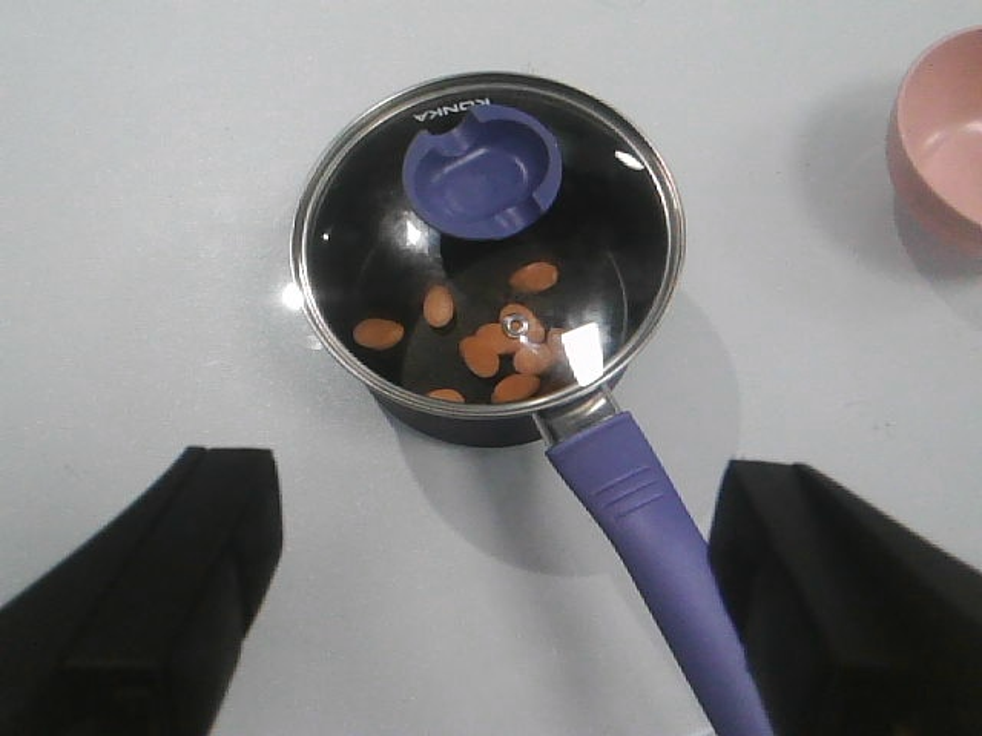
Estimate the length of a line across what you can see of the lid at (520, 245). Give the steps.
True size: about 16.8 cm
Edges: (293, 245), (682, 245)
Size in the image = 682 - 293 = 389 px
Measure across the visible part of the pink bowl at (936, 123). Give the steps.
True size: about 9.9 cm
Edges: (934, 46), (934, 233)
Size in the image = 233 - 46 = 187 px
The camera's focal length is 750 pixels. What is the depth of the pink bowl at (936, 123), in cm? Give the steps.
Distance from the camera = focal length * true size / size in the image = 750 * 9.9 / 187 = 39.7 cm
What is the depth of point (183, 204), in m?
0.446
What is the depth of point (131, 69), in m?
0.486
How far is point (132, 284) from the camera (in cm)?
42.7
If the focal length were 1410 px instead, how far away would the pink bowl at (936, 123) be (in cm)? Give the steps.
Distance from the camera = focal length * true size / size in the image = 1410 * 9.9 / 187 = 74.6 cm
